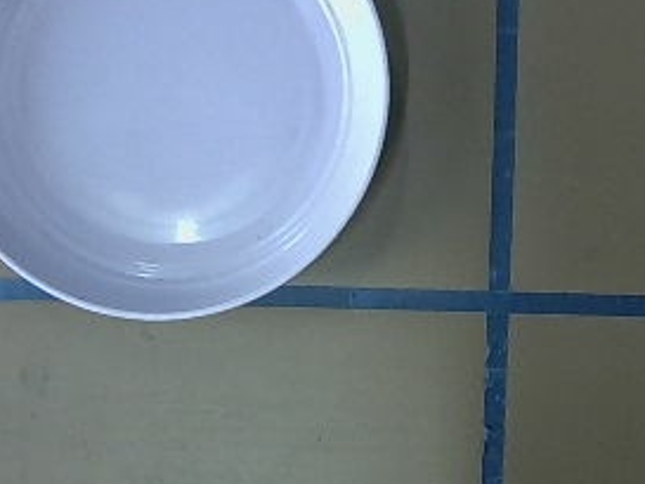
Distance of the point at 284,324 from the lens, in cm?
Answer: approx. 49.6 cm
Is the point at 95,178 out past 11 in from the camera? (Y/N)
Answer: Y
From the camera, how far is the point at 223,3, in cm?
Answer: approx. 49.0 cm
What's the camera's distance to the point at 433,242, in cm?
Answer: approx. 48.8 cm
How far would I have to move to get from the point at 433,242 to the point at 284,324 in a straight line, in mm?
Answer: approx. 77 mm
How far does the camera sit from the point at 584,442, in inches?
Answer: approx. 19.1 in
